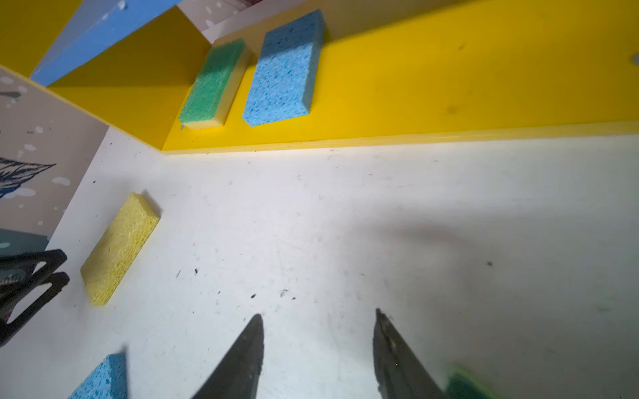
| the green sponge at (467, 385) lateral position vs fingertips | Right: 0.070 metres. |
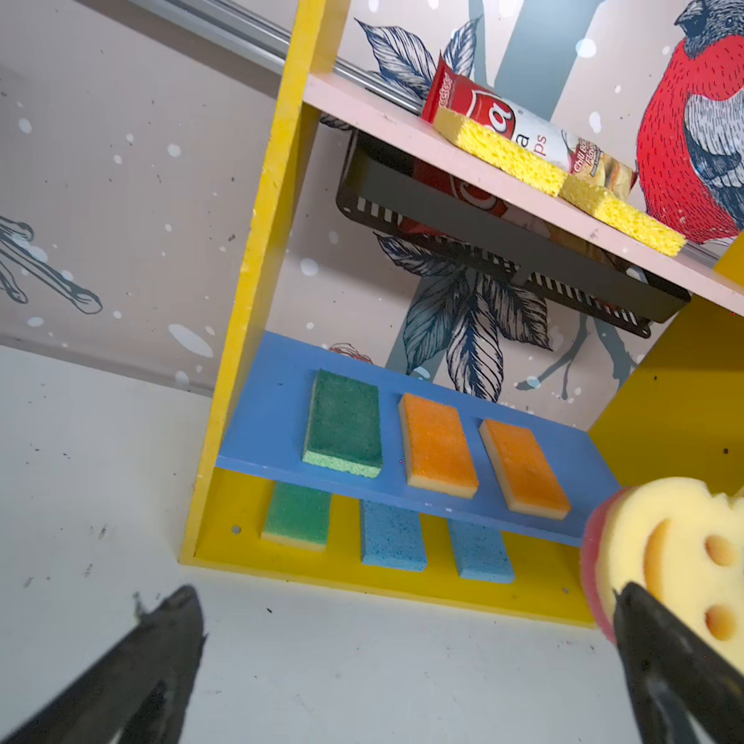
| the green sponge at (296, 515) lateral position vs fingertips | Left: 0.115 metres. |
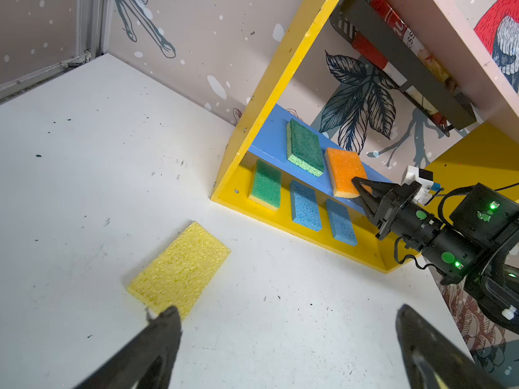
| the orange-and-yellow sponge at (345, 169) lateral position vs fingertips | Right: 0.121 metres. |
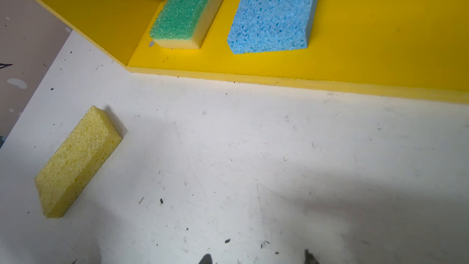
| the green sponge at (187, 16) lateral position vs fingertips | Left: 0.075 metres. |
